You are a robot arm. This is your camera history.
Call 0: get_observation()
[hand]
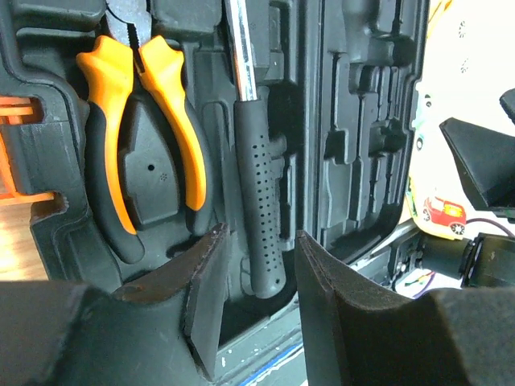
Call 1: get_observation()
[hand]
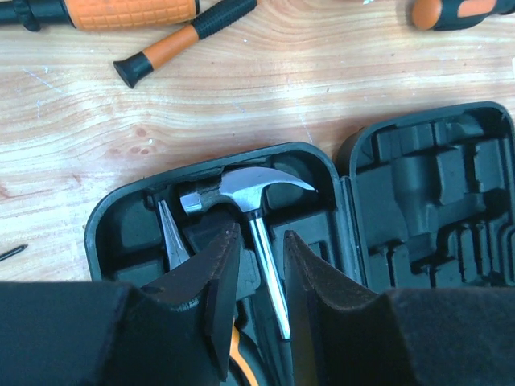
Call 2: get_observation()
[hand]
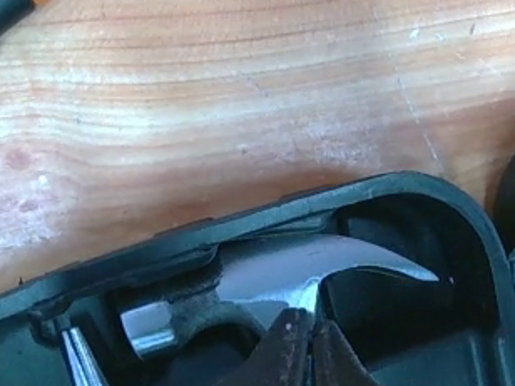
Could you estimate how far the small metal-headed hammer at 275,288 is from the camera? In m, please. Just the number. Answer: 0.146
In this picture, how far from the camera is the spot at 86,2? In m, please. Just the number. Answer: 0.164
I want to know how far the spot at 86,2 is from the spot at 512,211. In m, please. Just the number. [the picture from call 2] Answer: 0.117
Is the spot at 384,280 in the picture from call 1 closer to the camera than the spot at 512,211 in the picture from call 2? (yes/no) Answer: no
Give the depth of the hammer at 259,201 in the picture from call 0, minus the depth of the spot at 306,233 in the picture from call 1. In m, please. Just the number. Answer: -0.028
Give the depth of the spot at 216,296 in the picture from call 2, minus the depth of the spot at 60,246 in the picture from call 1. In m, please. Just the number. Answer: -0.029
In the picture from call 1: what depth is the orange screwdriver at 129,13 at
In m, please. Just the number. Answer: 0.156
